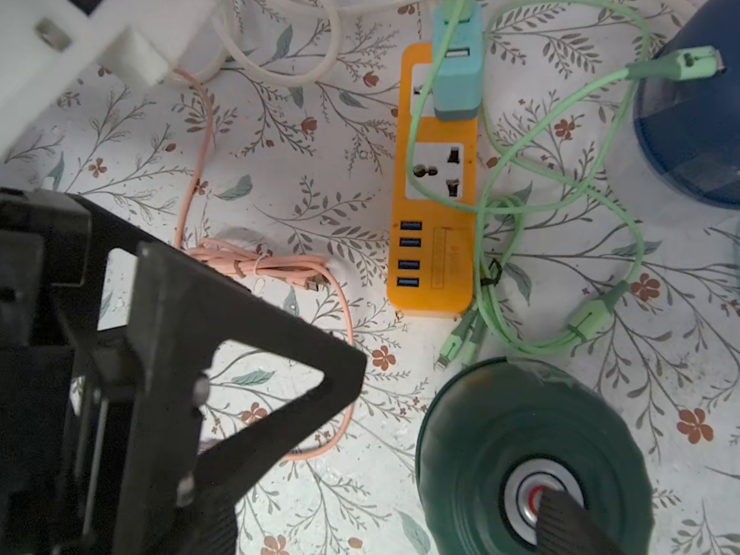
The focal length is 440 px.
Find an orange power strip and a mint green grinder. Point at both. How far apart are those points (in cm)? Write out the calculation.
Orange power strip: pixel (432, 231), depth: about 25.5 cm
Mint green grinder: pixel (518, 433), depth: about 15.5 cm
Gap across the image: about 7.8 cm
Depth gap = 25.5 - 15.5 = 10.0 cm
Distance = sqrt(gap across the image^2 + depth gap^2) = sqrt(7.8^2 + 10.0^2) = 12.7 cm
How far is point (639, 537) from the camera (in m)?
0.152
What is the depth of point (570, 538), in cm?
8.2
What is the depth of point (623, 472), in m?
0.152
